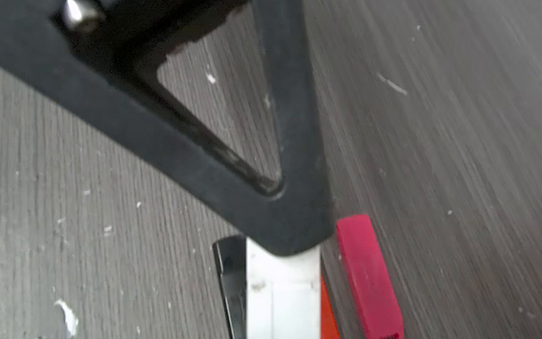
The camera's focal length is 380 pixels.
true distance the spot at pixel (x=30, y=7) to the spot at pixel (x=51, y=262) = 14 cm.
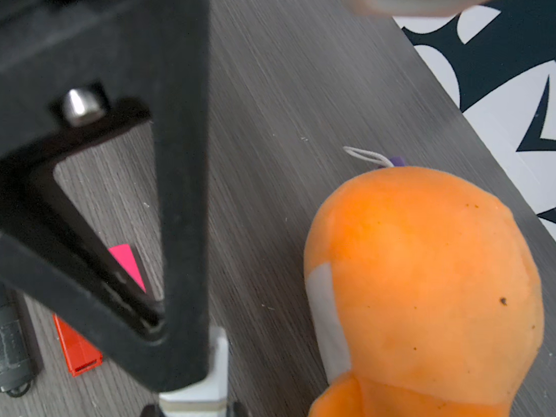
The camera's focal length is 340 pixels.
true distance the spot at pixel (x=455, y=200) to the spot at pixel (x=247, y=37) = 23 cm.
